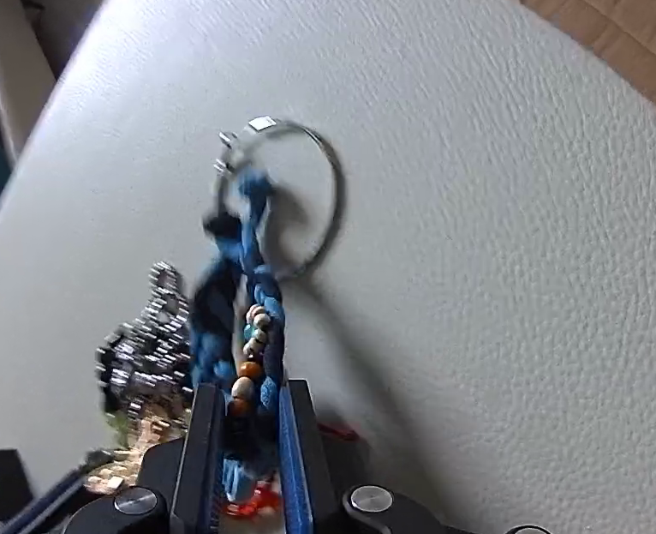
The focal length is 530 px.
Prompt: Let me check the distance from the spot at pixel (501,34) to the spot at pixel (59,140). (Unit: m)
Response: 0.225

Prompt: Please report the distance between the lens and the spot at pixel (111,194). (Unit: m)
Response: 0.211

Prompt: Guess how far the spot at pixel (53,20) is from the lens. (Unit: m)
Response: 1.233

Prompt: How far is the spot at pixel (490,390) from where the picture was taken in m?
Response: 0.116

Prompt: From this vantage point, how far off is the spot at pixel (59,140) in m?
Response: 0.247

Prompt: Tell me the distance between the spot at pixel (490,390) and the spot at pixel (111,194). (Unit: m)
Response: 0.172

